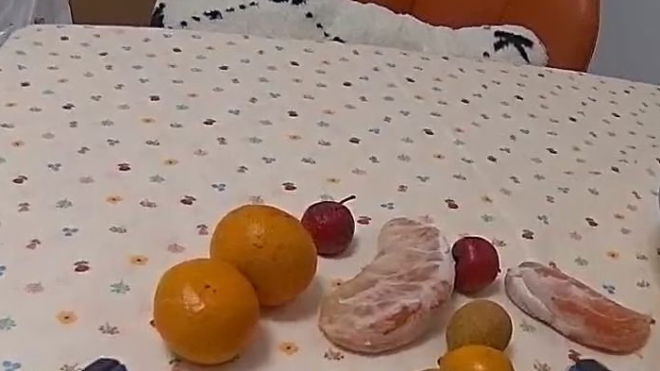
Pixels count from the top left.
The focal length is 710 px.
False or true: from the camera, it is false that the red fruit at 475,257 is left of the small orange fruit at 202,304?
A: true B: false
A: true
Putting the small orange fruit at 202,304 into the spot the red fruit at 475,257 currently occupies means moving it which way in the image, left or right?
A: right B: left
A: right
